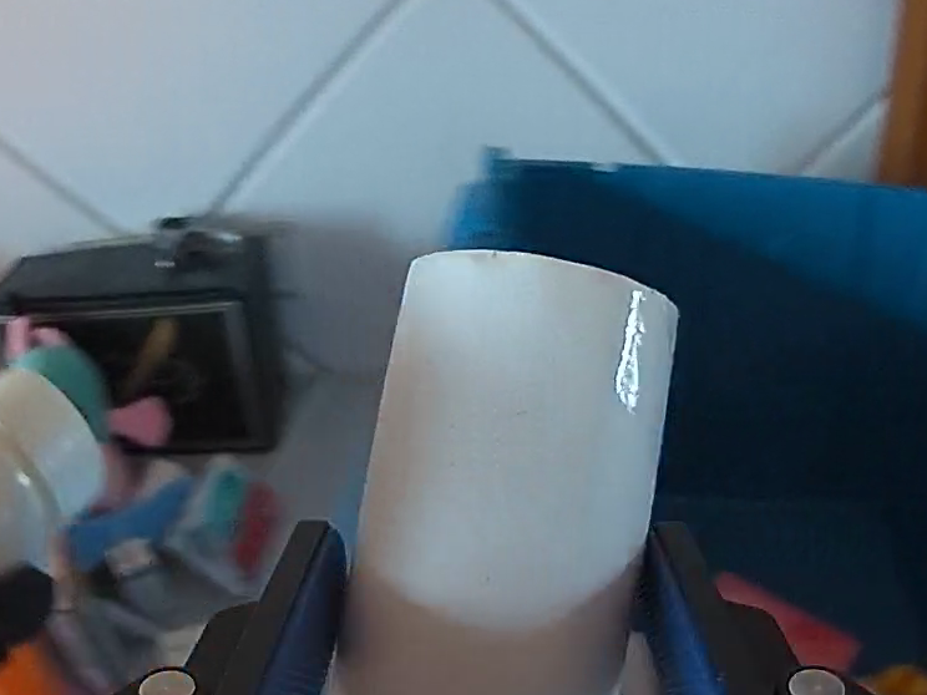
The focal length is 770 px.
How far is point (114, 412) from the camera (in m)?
0.62
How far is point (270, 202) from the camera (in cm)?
72.8
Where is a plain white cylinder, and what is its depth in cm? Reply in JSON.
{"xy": [523, 390], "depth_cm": 10.3}
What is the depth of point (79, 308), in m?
0.61
